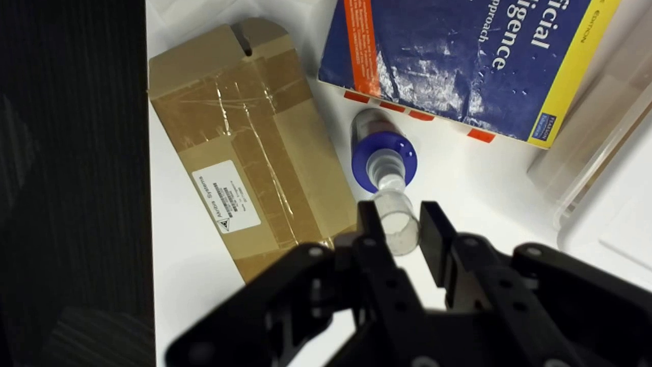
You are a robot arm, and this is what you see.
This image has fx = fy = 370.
nearest pick (pixel <344, 333>, pixel <613, 197>)	Pixel <613, 197>
pixel <256, 284> observed depth	104 mm
more distant of pixel <378, 271> / pixel <77, 293>	Pixel <77, 293>
pixel <291, 79> depth	343 mm
estimated depth of pixel <253, 17>	365 mm
d(pixel <378, 271>, pixel <344, 333>)	433 mm
